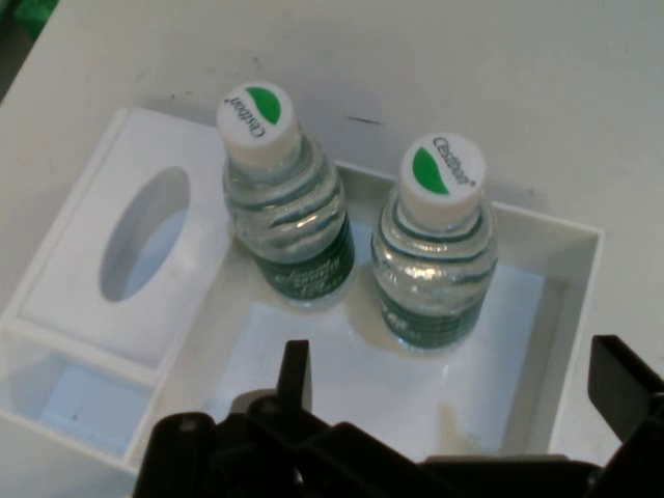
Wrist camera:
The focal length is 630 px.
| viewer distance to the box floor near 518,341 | 392 mm |
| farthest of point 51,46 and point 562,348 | Point 51,46 |
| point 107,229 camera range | 376 mm |
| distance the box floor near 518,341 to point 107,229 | 259 mm |
